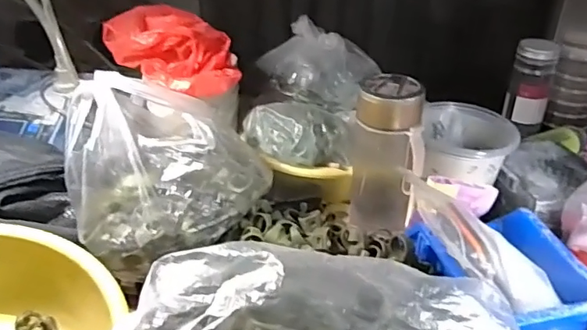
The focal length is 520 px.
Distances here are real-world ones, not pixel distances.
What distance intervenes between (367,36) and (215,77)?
2.614 feet

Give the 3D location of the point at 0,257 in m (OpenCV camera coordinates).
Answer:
(-0.260, 0.082, 0.464)

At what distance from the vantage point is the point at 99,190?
506mm

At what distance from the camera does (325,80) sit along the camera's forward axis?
692mm

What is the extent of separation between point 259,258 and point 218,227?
0.469 ft

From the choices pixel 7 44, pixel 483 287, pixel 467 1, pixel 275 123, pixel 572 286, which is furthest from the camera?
pixel 467 1

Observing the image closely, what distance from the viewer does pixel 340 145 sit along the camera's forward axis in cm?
61.5

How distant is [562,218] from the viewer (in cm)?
52.7

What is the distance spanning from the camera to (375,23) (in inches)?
50.50

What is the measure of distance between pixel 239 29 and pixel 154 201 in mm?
882

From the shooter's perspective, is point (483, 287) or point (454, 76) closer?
point (483, 287)

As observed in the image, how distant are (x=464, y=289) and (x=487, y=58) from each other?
3.507 feet

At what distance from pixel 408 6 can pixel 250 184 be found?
872 millimetres

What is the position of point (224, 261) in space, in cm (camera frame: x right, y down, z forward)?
(-5.3, 7.4, 40.0)

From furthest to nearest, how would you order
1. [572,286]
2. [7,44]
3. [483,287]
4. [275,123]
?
[7,44], [275,123], [572,286], [483,287]

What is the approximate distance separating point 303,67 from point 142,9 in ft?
0.697

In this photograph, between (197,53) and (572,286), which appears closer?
(572,286)

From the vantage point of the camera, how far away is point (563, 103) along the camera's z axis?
79.8cm

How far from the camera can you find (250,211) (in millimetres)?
549

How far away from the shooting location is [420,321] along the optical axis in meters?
0.345

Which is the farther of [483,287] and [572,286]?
[572,286]

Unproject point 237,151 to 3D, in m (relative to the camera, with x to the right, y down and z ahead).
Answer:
(-0.060, -0.014, 0.562)

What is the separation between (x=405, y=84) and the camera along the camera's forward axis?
0.524 meters
